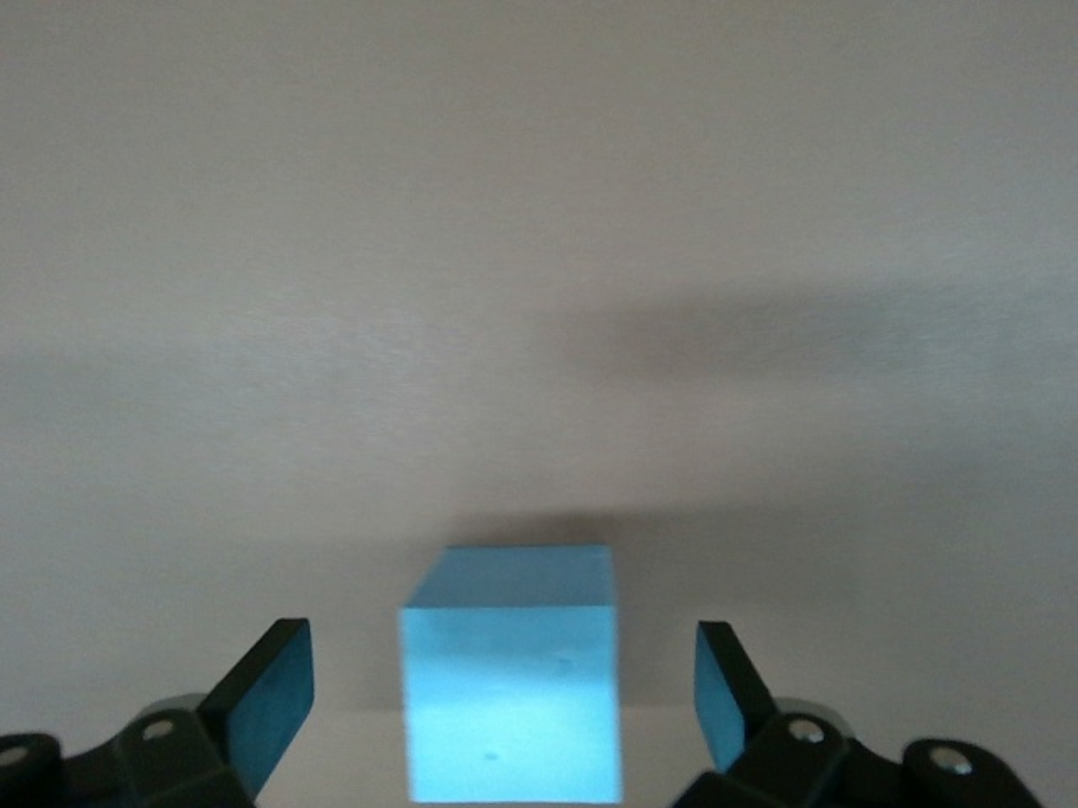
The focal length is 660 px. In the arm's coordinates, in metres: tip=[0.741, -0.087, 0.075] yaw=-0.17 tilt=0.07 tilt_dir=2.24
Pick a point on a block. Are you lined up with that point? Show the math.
Block: at (507, 627)
Going straight down, the gripper lands at: (511, 628)
Gap right in the picture ~ -0.001 m
Gap up in the picture ~ 0.001 m
Picture right, in the arm's axes = (cos(yaw), sin(yaw)) = (cos(-0.17), sin(-0.17)) = (0.986, -0.169)
Picture up, in the arm's axes = (-sin(yaw), cos(yaw)) = (0.169, 0.986)
Move = gap right * picture right + gap up * picture up = -0.001 * (0.986, -0.169) + 0.001 * (0.169, 0.986) = (-0.001, 0.001) m
Target = tip + move = (0.741, -0.087) + (-0.001, 0.001) = (0.740, -0.086) m
Length of the move = sqrt((-0.001)**2 + 0.001**2) = 0.001 m
Lined up (within 0.02 m)? 0.001 < 0.02, so yes
